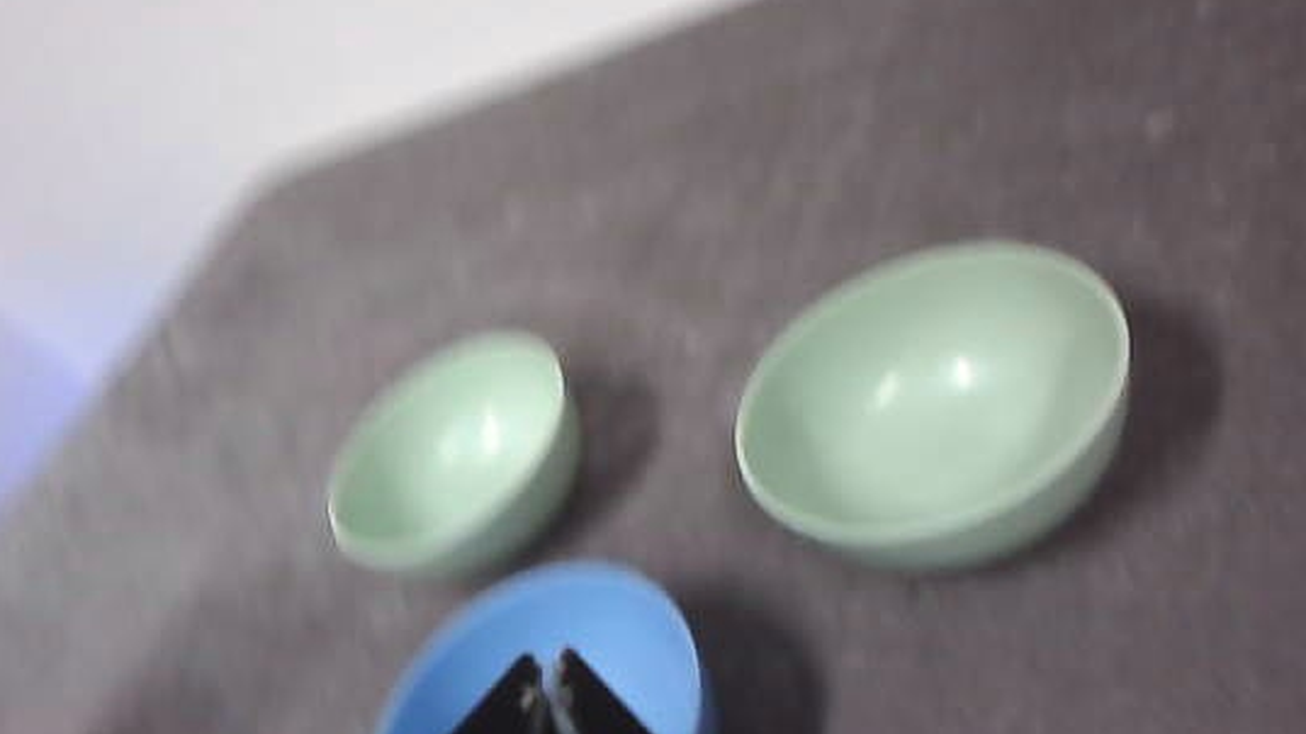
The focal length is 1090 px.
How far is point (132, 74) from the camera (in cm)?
103.4
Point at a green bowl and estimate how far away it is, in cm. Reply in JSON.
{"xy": [932, 414], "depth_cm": 44.6}
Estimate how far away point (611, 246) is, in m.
0.66
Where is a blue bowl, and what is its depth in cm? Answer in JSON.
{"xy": [597, 608], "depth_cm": 42.5}
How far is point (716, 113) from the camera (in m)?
0.69
